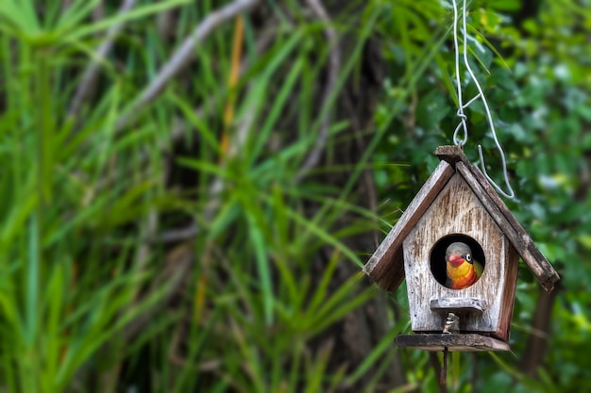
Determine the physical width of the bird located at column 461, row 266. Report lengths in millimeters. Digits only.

48

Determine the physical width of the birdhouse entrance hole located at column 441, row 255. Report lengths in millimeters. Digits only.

56

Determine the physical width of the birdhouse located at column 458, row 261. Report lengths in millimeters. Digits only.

183

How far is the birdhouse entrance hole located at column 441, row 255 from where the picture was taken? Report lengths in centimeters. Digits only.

141.4

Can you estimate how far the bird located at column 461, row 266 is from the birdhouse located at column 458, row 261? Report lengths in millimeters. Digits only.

9

